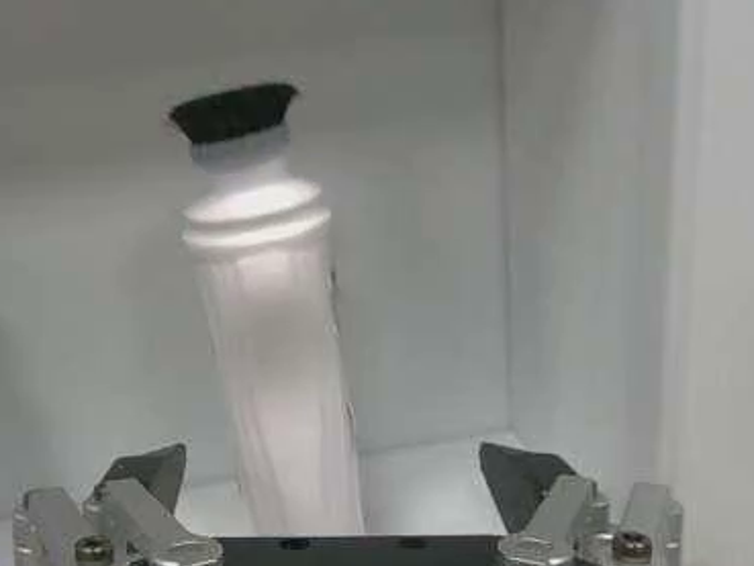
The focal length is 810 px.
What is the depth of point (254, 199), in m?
0.200
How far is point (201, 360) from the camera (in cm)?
29.1
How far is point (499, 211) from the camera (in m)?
0.289
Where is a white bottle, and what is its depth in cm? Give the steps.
Location: (266, 336)
Edge pixels: (210, 318), (334, 305)
Size in the image = √((334 - 210)² + (318 - 305)²) = 125 px
Physical size ≈ 3.3 cm
Distance from the camera = focal length × physical size / size in the image = 810 × 3.3 / 125 = 21.4 cm
